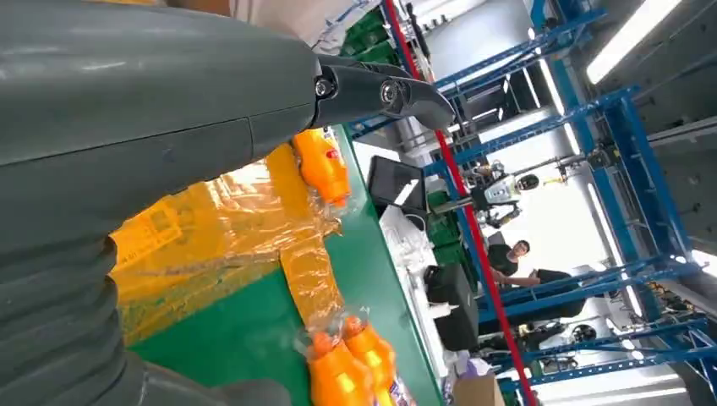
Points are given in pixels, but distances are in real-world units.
distance from the spot at (124, 303) to the spot at (147, 348): 40 mm
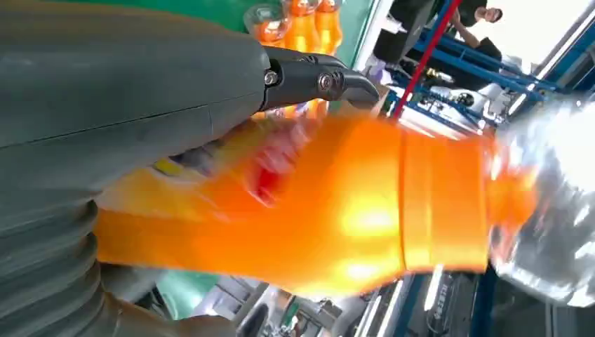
distance from the spot at (537, 85) to the spot at (495, 57): 442 mm
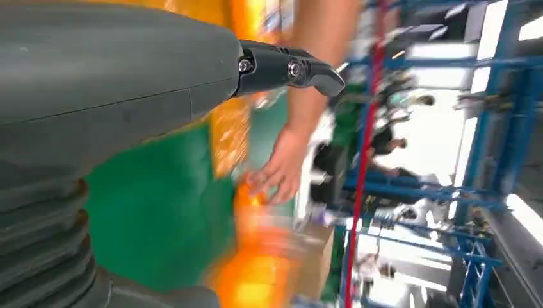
distance from the spot at (280, 16) to the spot at (243, 192): 337 mm
